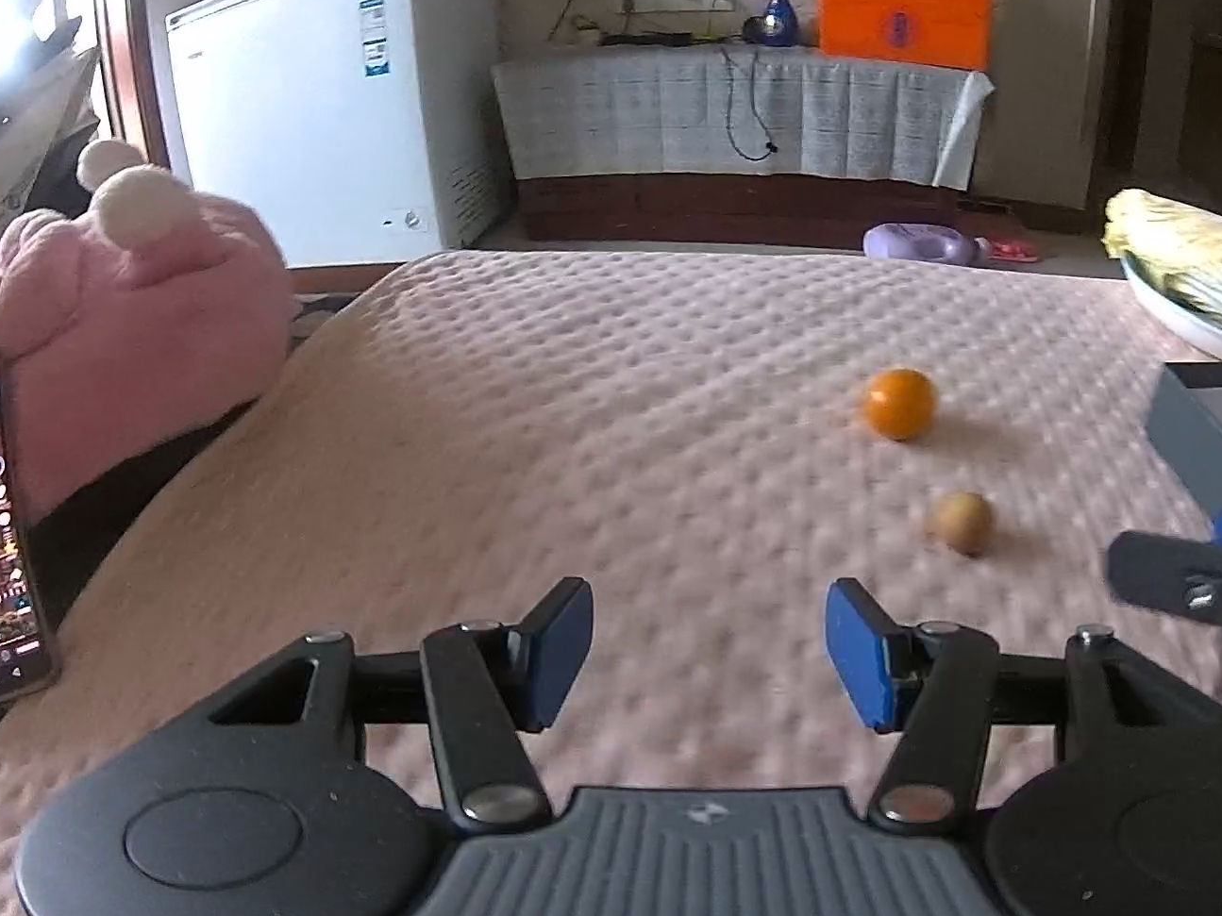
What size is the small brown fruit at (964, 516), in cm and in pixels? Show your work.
Real size ≈ 2.4 cm
Opposite edges: (950, 549), (976, 493)
Size in pixels = √((976 - 950)² + (549 - 493)²) = 62 px
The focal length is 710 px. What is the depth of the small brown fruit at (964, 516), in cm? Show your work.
Depth = focal length · real size / size in pixels = 710 · 2.4 / 62 = 27.5 cm
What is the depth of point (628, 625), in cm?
23.9
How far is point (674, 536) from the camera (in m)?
0.277
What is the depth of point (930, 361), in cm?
38.8
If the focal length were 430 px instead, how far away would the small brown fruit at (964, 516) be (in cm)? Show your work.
Depth = focal length · real size / size in pixels = 430 · 2.4 / 62 = 16.6 cm
